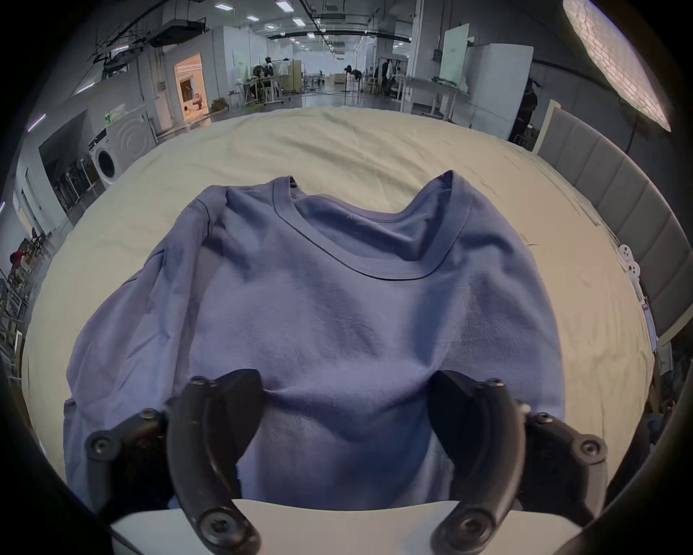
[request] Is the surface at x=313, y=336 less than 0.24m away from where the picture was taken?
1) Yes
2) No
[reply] 1)
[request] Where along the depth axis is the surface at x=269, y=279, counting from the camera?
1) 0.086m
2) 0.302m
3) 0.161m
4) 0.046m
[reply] 3)
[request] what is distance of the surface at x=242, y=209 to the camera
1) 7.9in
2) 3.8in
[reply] 1)
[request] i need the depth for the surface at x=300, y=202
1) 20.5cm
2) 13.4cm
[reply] 1)
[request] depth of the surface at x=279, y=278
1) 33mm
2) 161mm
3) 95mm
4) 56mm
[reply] 2)
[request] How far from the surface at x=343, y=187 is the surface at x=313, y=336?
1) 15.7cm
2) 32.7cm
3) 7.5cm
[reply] 1)
